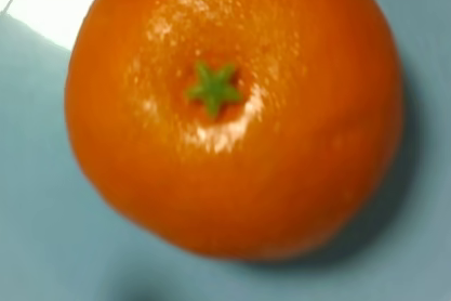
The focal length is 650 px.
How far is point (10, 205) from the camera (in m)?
0.18
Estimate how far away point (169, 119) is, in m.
0.13
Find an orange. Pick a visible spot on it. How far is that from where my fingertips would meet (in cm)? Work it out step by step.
Where the fingertips would meet: at (205, 259), depth ≈ 12.0 cm
Orange: at (234, 106), depth ≈ 12.6 cm
Forward = object depth − fingertip depth = 12.6 − 12.0 = 0.6 cm
Right of the fingertips ≈ 0.6 cm
Down from the fingertips ≈ -2.8 cm
Total distance = √(forward² + right² + down²) = √(0.6² + 0.6² + (-2.8)²) = 2.9 cm
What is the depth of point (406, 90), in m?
0.17
